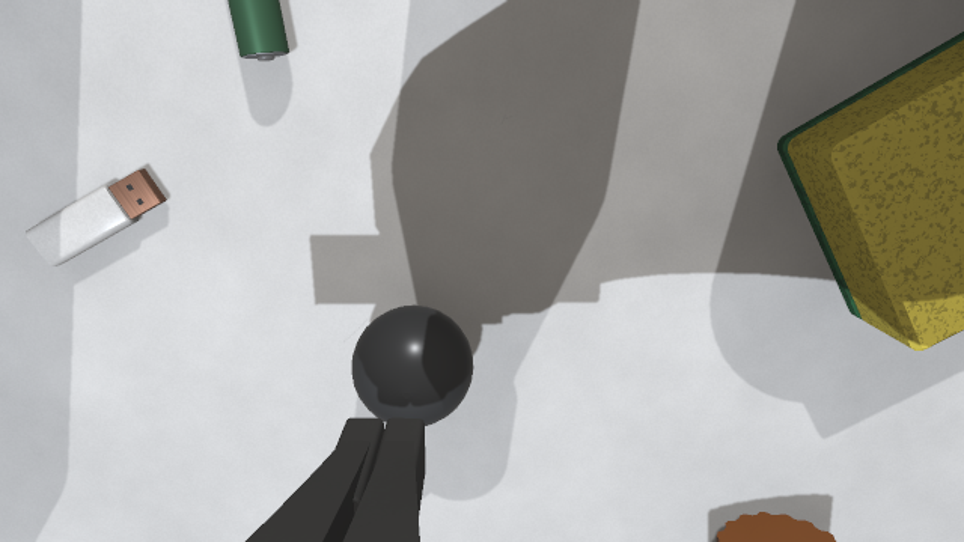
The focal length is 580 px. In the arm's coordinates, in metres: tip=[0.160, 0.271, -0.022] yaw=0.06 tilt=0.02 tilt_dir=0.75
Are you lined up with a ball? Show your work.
Ball: pixel (411, 365)
Spot straight below the gripper: (398, 398)
Offset right in the image ~ 0.005 m
Offset up in the image ~ 0.010 m
Image right, in the arm's axes = (cos(yaw), sin(yaw)) = (cos(0.06), sin(0.06)) = (0.998, 0.060)
Image up, in the arm's axes = (-sin(yaw), cos(yaw)) = (-0.060, 0.998)
Move = offset right * image right + offset up * image up = 0.005 * (0.998, 0.060) + 0.010 * (-0.060, 0.998) = (0.004, 0.010) m
New position = tip + move = (0.160, 0.271) + (0.004, 0.010) = (0.164, 0.281) m
Length of the move = sqrt(0.004**2 + 0.010**2) = 0.011 m
Lined up (within 0.02 m)? 0.011 < 0.02, so yes
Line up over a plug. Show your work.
Plug: pixel (95, 217)
Spot straight below the gripper: (398, 398)
Offset right in the image ~ -0.099 m
Offset up in the image ~ 0.048 m
Image right, in the arm's axes = (cos(yaw), sin(yaw)) = (cos(0.06), sin(0.06)) = (0.998, 0.060)
Image up, in the arm's axes = (-sin(yaw), cos(yaw)) = (-0.060, 0.998)
Move = offset right * image right + offset up * image up = -0.099 * (0.998, 0.060) + 0.048 * (-0.060, 0.998) = (-0.102, 0.042) m
New position = tip + move = (0.160, 0.271) + (-0.102, 0.042) = (0.058, 0.313) m
Length of the move = sqrt((-0.102)**2 + 0.042**2) = 0.110 m
Lined up before moving (within 0.02 m)? 0.110 >= 0.02, so no
